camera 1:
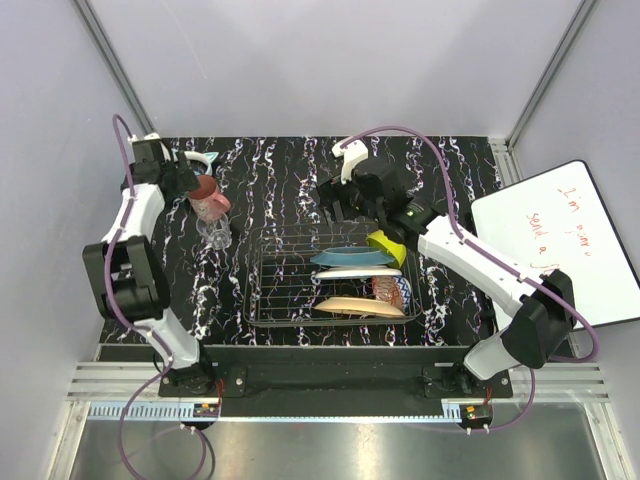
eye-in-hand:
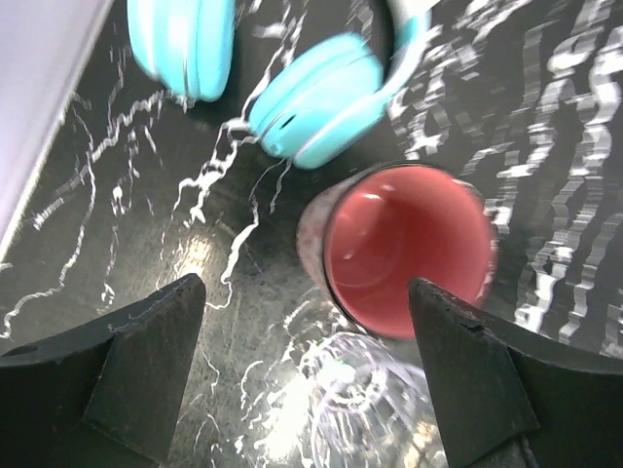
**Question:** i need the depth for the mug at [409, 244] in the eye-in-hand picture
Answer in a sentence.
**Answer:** The depth is 277mm.

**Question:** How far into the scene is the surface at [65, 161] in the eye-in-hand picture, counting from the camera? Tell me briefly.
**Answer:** Depth: 264mm.

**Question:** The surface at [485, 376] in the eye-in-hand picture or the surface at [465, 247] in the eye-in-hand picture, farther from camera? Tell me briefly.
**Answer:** The surface at [465, 247] in the eye-in-hand picture, I'd say.

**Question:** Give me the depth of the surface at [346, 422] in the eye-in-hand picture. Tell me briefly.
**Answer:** About 301mm.

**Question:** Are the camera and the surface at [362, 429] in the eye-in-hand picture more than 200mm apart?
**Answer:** Yes.

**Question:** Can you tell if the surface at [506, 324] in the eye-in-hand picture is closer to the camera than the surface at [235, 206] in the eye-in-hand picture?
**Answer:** Yes.

